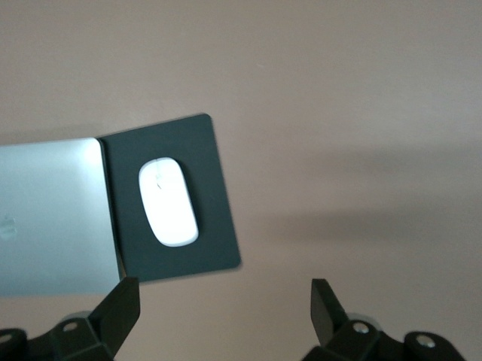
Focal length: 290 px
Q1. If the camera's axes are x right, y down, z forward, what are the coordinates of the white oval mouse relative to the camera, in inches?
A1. -3.7, 0.9, 14.4

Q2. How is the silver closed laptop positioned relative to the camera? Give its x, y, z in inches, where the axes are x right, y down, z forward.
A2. -10.4, 1.8, 15.3

